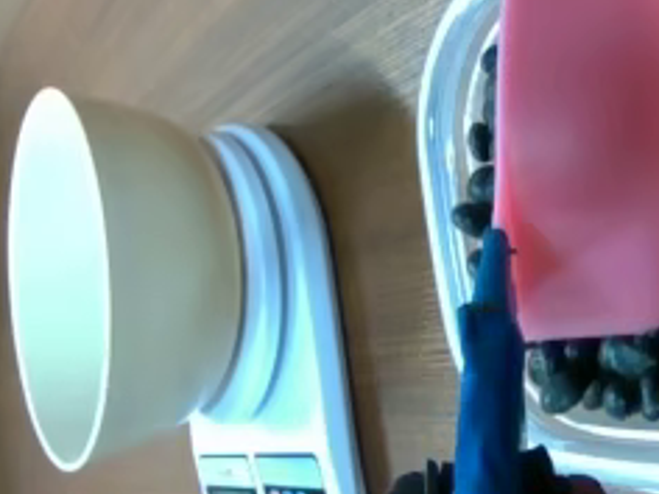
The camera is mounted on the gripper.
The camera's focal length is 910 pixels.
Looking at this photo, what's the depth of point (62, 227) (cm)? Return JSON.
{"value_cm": 49.8}
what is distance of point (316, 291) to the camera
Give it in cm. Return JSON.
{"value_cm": 40.0}
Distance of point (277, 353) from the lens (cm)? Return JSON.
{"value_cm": 40.7}
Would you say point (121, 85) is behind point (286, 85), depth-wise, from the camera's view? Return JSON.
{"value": true}
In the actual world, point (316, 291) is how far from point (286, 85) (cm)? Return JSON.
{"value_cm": 11.2}
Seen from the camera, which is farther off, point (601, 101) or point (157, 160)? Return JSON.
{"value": "point (157, 160)"}
